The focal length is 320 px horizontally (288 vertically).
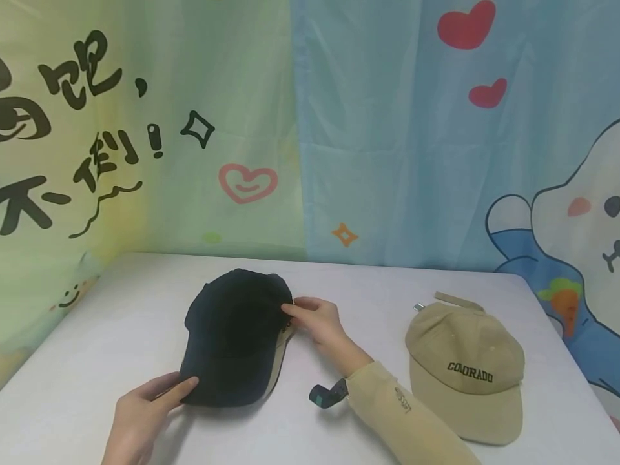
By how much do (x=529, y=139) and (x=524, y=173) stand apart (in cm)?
7.3

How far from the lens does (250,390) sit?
0.518 meters

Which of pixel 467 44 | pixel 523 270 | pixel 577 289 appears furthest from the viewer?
pixel 523 270

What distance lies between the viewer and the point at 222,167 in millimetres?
647

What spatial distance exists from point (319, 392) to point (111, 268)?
22.91 inches

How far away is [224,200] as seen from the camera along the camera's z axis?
719 mm

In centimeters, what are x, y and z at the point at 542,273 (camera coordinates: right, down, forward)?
(48.3, 9.6, 65.1)

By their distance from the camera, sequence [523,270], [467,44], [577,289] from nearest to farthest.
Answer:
[467,44]
[577,289]
[523,270]

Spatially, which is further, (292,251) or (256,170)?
(292,251)

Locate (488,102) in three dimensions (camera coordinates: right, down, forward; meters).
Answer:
(0.297, -0.241, 0.524)

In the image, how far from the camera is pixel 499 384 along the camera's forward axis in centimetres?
51.2

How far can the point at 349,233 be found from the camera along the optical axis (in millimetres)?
724

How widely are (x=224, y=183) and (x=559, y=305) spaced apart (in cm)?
76.9

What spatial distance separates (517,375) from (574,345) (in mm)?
184

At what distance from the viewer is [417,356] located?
571 mm

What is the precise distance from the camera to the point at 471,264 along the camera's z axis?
759mm

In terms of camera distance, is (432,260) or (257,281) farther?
(432,260)

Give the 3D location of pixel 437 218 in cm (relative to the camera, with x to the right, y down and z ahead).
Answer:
(27.2, -3.3, 67.6)

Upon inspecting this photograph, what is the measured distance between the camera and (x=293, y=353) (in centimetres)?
59.0

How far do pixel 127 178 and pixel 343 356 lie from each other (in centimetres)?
55.6

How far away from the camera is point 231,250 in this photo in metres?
0.816

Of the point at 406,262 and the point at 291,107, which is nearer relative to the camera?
the point at 291,107

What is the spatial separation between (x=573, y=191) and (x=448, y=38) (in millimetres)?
371
